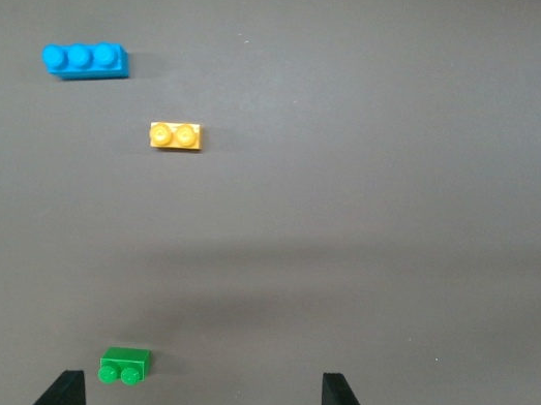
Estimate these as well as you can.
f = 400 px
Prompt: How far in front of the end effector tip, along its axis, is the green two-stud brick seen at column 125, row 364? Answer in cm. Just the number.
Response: 38.7

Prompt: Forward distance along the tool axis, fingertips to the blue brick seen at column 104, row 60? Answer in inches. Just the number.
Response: 13.4

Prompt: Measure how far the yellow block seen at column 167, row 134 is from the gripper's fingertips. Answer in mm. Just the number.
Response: 388

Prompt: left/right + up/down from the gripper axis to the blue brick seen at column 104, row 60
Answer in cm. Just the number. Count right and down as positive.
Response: (-14.3, -23.9)

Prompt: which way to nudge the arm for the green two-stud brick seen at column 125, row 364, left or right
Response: left

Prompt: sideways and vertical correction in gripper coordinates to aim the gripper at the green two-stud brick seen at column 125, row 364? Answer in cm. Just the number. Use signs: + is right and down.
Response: (-13.9, 16.2)

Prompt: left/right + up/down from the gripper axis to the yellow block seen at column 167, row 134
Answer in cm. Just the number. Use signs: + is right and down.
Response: (-7.0, -15.1)

